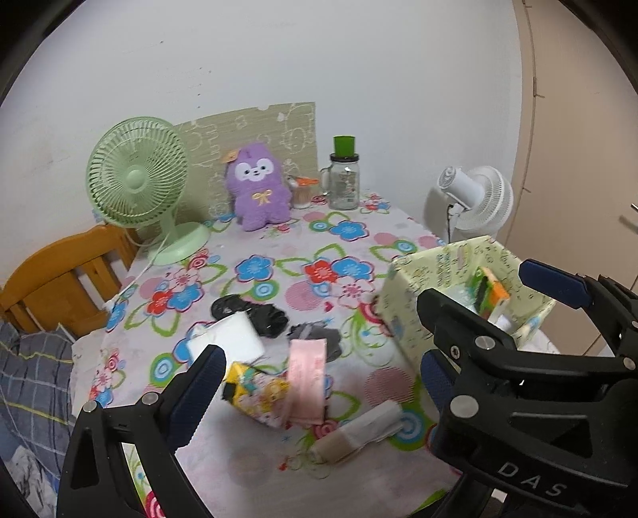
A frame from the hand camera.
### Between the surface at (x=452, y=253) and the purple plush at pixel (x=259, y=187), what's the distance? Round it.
17 in

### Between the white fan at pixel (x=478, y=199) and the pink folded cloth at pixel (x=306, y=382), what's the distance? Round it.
31 in

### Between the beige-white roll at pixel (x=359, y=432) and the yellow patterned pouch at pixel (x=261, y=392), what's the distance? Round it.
4 in

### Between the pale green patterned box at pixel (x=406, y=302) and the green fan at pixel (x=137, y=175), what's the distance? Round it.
18 in

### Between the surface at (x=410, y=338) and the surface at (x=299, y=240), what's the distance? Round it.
13 in

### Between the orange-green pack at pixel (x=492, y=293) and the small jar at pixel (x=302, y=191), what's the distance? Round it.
19 in

